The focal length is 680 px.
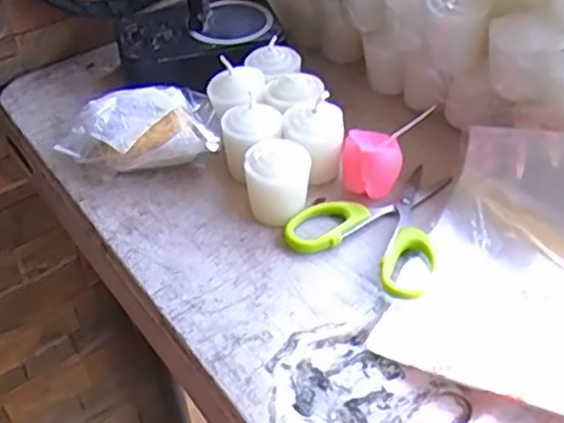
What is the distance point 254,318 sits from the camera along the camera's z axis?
0.363 meters

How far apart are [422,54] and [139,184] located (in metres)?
0.205

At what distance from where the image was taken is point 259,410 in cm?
32.8

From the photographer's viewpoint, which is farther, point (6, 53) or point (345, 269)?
point (6, 53)

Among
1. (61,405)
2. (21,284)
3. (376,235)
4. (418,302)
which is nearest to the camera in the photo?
(418,302)

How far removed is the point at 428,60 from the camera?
1.490ft

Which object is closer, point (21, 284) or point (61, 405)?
point (21, 284)

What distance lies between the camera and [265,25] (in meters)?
0.504

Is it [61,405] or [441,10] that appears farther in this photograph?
[61,405]

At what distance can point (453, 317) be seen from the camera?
0.349 metres

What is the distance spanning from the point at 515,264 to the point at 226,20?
279mm

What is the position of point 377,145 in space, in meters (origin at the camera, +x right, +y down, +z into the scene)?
(0.057, -0.040, 0.409)

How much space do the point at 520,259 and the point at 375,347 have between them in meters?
0.097

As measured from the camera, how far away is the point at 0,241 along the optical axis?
0.635 metres

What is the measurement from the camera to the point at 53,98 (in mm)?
519

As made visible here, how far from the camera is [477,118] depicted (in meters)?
0.439

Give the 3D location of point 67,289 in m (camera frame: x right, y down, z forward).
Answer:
(-0.228, 0.082, 0.724)

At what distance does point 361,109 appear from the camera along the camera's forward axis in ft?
1.603

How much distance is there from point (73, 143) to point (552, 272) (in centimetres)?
29.7

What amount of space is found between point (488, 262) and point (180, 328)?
171 mm

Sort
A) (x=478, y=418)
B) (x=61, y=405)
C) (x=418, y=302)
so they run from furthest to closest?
(x=61, y=405), (x=418, y=302), (x=478, y=418)

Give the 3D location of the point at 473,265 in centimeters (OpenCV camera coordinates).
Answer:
(10.5, 2.9, 37.4)

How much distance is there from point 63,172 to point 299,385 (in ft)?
0.710
